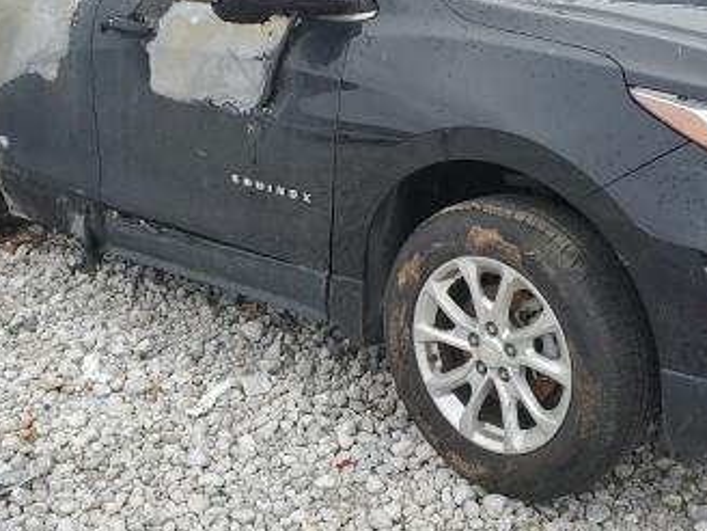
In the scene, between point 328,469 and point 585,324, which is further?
point 328,469

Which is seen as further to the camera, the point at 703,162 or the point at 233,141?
the point at 233,141

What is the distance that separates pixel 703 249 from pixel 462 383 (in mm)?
800

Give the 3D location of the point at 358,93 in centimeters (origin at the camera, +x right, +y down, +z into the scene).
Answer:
(1, -46, 279)

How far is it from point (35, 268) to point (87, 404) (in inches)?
46.9

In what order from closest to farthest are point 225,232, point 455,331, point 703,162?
point 703,162, point 455,331, point 225,232

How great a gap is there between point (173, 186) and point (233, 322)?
67cm

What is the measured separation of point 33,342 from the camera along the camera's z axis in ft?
12.5

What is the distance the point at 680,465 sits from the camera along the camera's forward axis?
2932mm

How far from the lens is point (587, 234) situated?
2.48m

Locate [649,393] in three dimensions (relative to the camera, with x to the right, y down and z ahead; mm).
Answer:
(716, 309, 2505)

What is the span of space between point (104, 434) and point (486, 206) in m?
1.38

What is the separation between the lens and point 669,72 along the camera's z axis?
2372mm

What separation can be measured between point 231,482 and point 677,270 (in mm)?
1372

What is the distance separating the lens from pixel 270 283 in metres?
3.17

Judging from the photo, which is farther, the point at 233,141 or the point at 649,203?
the point at 233,141

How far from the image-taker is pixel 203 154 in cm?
321

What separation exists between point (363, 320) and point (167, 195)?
0.83m

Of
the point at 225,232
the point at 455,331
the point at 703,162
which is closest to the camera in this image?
the point at 703,162

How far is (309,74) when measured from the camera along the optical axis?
2895mm

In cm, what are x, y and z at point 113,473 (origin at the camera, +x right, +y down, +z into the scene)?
(-66, 57, 302)

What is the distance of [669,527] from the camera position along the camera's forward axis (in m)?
2.71

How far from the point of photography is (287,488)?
9.59 feet
